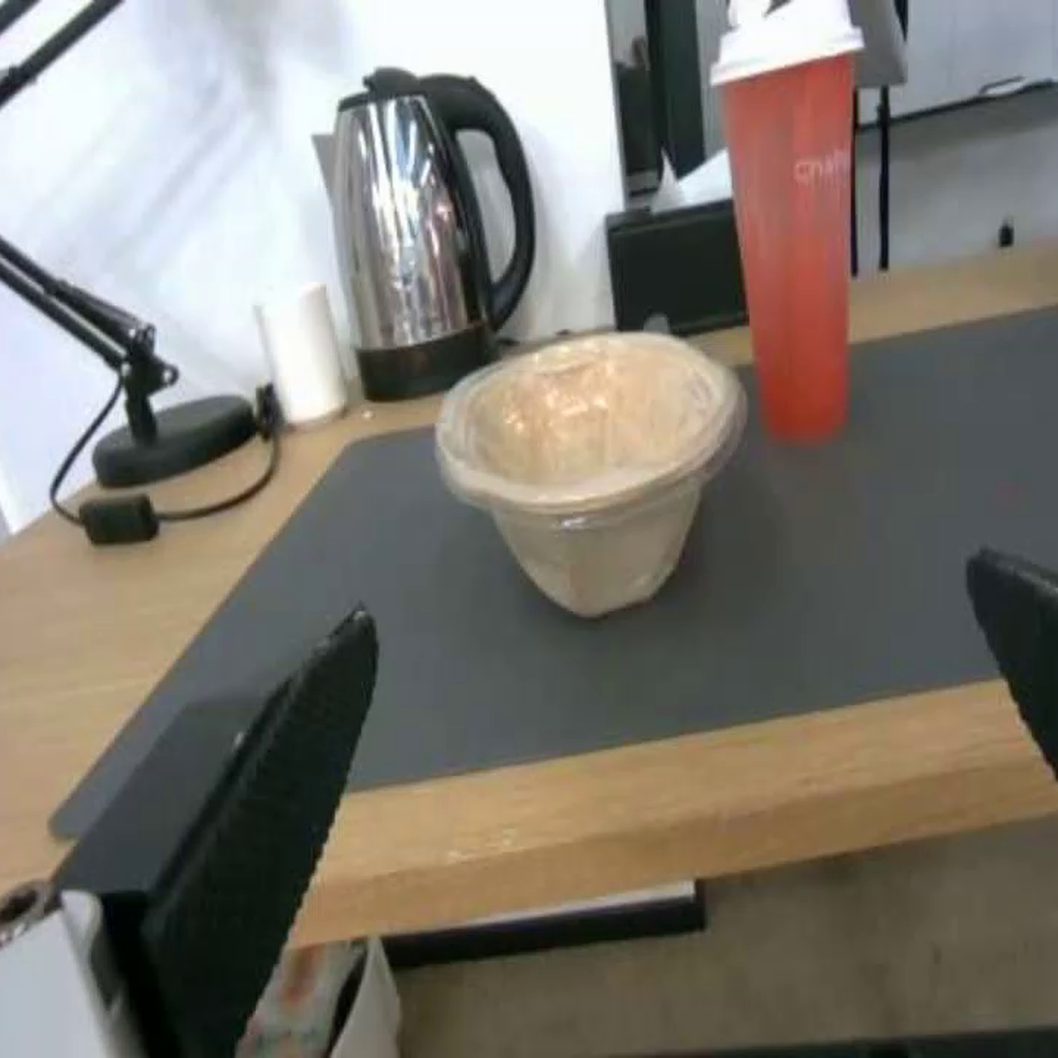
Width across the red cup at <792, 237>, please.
around 66 millimetres
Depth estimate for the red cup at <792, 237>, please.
around 431 millimetres
